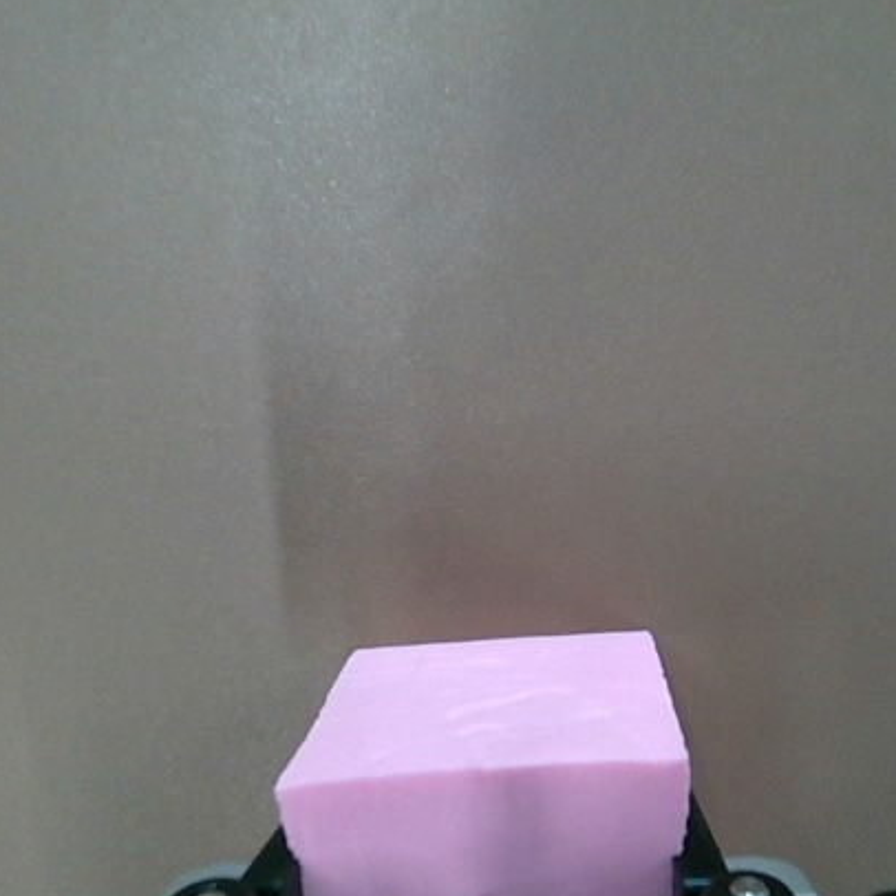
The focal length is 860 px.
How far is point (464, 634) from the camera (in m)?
0.180
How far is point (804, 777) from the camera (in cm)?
18.6
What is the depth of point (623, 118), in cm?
16.4
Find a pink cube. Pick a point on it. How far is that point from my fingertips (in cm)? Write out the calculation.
Where the fingertips would meet: at (500, 809), depth ≈ 16.4 cm
Pink cube: at (486, 793), depth ≈ 11.9 cm
Ahead = object depth − fingertip depth = 11.9 − 16.4 = -4.5 cm
Right of the fingertips ≈ 0.1 cm
Down from the fingertips ≈ -1.8 cm
Distance = √(ahead² + right² + down²) = √((-4.5)² + 0.1² + (-1.8)²) = 4.8 cm
